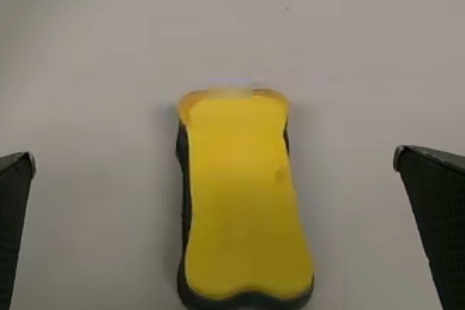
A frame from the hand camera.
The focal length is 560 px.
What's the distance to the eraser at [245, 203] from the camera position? 16.3 cm
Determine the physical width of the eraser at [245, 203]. 3.4 cm
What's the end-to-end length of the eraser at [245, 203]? 6.9 cm
